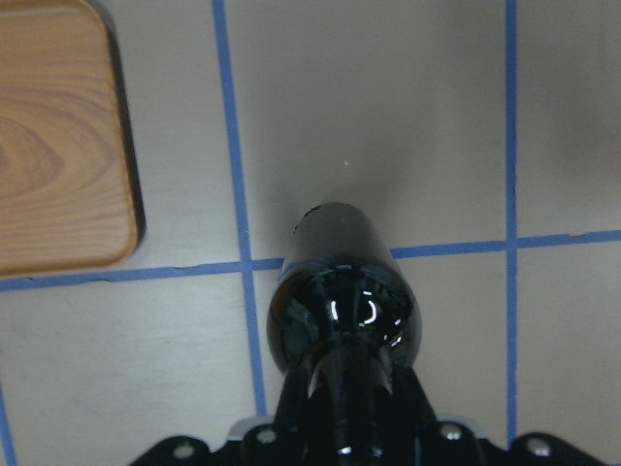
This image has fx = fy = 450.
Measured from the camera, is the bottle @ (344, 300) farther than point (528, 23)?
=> No.
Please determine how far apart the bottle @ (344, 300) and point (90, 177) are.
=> ~29.7 cm
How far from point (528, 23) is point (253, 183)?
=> Straight line: 26.9 cm.
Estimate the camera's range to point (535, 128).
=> Roughly 39.2 cm from the viewpoint.
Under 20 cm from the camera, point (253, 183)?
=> No.
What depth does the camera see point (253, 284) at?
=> Its depth is about 40.4 cm.
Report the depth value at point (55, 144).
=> It's about 37.8 cm away.
